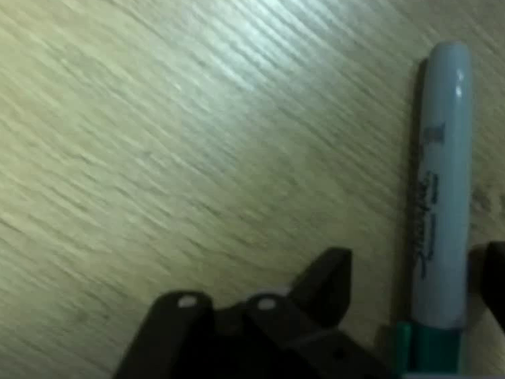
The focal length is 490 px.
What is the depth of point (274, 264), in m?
0.165
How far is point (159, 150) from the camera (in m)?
0.155
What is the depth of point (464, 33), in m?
0.168
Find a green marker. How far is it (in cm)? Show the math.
Position in the image: (444, 195)
Edge pixels: (411, 207), (470, 211)
Span in pixels = √((470 − 411)² + (211 − 207)²) = 59 px
True span ≈ 1.9 cm
Depth = focal length × true span / span in pixels = 490 × 1.9 / 59 = 15.8 cm
